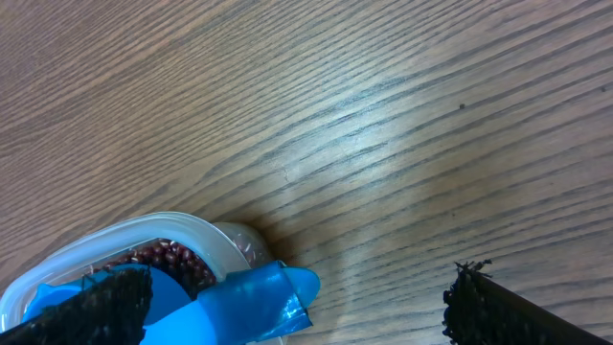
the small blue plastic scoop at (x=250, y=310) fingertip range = 31 mm.
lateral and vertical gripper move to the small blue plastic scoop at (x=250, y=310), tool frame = Left: 19 mm and down: 22 mm.
